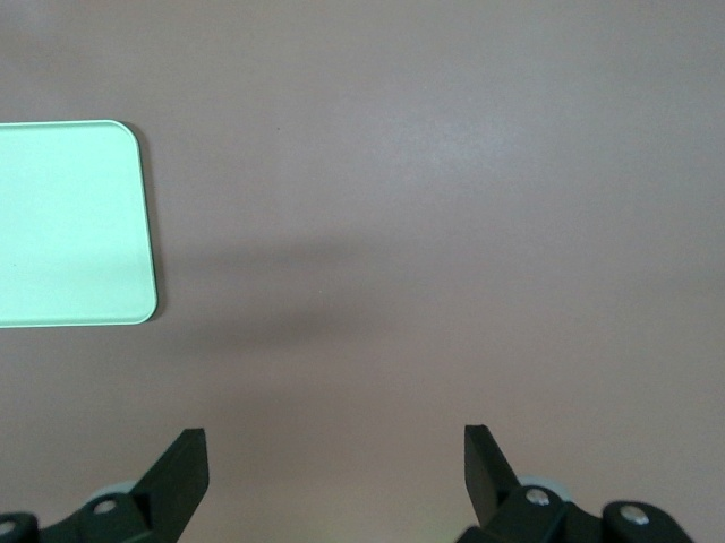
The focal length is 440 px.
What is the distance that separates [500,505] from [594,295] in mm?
543

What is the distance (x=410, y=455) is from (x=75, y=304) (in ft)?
1.685

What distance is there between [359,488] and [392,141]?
49.3 centimetres

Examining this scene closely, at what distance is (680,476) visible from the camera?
0.630 m

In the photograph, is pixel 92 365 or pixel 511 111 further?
pixel 92 365

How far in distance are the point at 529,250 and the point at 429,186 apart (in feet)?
0.512

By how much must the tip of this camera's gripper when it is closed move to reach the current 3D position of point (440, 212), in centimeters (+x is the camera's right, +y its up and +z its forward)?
(10.7, 13.9, 40.1)

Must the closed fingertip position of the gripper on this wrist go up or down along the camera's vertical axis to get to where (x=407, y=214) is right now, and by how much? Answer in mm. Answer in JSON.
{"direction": "up", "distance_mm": 136}

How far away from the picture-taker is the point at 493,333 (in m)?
0.595

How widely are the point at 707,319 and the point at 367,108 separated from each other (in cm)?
53.2

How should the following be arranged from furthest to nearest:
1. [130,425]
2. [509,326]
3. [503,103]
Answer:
[130,425] → [509,326] → [503,103]

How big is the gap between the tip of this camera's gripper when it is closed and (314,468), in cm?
53.0

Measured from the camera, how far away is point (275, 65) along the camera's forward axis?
21.03 inches

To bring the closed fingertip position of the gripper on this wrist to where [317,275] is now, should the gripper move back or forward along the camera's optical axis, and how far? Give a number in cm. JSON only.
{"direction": "forward", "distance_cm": 42.0}

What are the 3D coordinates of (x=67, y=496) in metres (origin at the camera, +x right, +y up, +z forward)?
(-0.449, -0.337, 0.655)

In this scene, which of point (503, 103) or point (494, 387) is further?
point (494, 387)

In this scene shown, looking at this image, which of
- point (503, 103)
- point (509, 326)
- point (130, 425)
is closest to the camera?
point (503, 103)

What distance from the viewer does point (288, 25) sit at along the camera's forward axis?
0.525 meters

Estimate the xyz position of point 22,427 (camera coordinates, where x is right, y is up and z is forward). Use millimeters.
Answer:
(-501, -225, 635)

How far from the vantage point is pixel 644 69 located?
20.77 inches

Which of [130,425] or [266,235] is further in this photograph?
[130,425]

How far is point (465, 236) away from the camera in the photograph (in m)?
0.571

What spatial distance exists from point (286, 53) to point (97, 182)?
0.961 ft

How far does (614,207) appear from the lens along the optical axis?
0.559m

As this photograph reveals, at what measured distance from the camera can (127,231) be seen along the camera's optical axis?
0.573 metres

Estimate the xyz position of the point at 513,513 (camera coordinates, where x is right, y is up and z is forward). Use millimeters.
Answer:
(34, -54, 98)

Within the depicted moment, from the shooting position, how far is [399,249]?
22.64 inches
